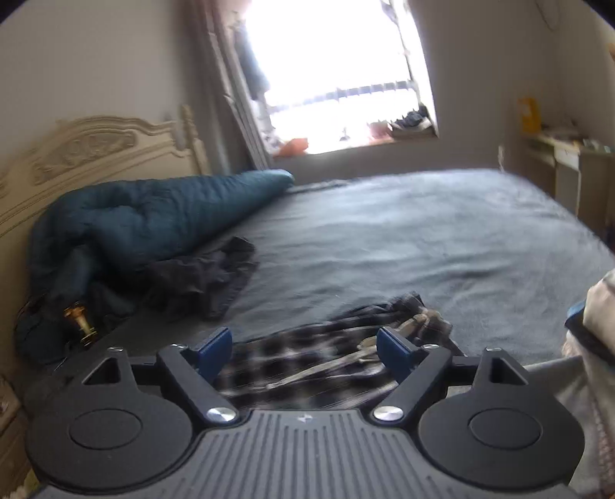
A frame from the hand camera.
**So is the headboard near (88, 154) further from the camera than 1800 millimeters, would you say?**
No

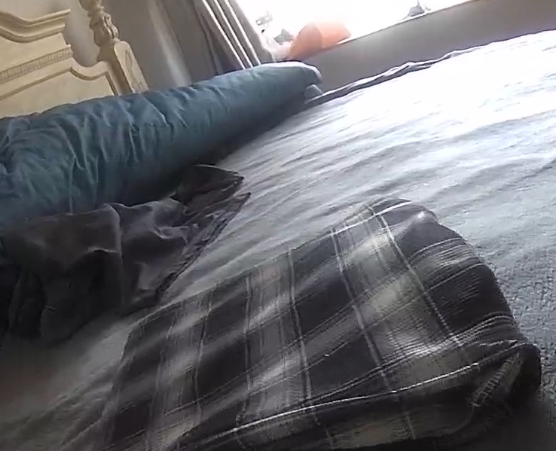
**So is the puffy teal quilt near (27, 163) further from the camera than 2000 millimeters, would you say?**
No

